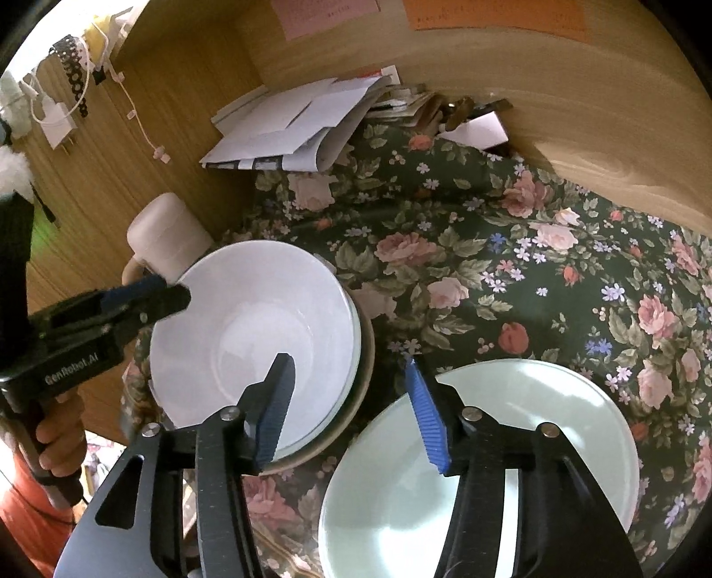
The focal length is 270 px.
- Find the depth of the spot at column 288, row 343.
- Approx. 7.1 inches
- Locate a white mug with one point. It may not be in the frame, in which case answer can't see it.
- column 165, row 236
- Where in the image do you see the dark floral cloth, and how far from the camera (in inches)? It may not be in the frame, in which case answer can't see it.
- column 490, row 249, 9.0 inches
- At which pixel can you see a pale green plate, and how far away, in inches? It may not be in the frame, in which case answer can't see it.
- column 556, row 400, 4.7 inches
